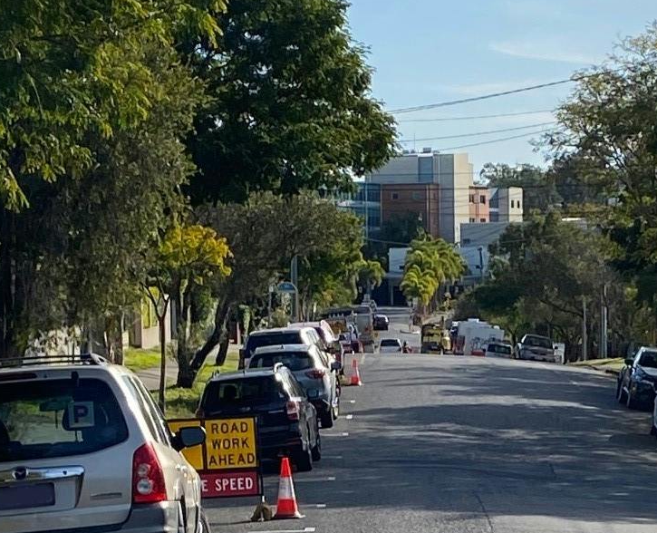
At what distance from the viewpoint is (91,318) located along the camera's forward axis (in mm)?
24536

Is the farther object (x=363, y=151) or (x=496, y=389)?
(x=496, y=389)

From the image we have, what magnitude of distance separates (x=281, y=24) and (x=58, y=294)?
895cm

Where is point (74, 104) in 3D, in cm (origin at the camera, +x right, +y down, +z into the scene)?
(-196, -126, 1336)

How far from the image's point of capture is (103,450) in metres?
10.7

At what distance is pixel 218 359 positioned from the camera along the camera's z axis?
184 feet

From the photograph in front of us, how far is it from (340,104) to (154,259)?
5410 millimetres

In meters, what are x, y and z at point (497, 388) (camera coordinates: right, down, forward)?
(5.11, 3.70, 51.45)

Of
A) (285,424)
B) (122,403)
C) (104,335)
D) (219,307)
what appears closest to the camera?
(122,403)

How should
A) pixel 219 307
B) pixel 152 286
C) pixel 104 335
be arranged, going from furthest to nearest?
pixel 219 307 > pixel 152 286 > pixel 104 335

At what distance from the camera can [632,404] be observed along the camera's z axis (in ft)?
150

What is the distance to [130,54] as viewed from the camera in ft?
57.8

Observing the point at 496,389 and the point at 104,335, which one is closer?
the point at 104,335

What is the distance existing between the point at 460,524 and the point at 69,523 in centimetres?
766

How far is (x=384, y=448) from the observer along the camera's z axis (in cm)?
3010

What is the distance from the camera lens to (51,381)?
10.7 m

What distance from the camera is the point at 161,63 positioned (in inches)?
934

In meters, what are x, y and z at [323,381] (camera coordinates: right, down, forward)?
(-0.10, 2.23, 33.26)

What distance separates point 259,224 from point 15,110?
109ft

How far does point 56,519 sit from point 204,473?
31.1 ft

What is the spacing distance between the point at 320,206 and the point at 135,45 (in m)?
32.3

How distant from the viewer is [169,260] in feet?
108

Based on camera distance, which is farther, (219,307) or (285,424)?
(219,307)
